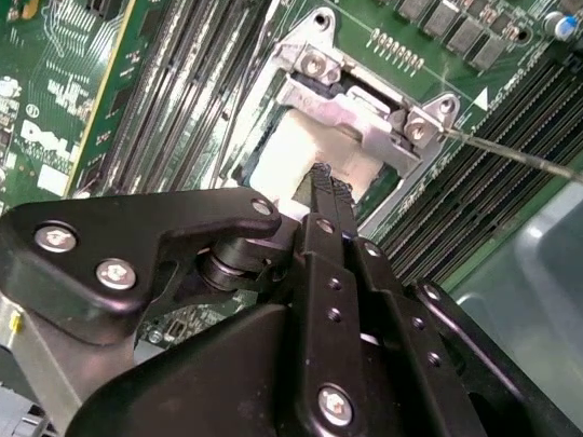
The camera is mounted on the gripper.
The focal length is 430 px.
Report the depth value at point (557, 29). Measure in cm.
14.0 cm

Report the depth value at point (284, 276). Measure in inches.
4.5 in

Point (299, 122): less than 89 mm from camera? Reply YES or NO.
NO

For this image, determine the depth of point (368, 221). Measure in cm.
18.9 cm

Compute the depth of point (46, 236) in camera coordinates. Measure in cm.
7.0 cm

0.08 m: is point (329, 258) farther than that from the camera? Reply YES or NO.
YES

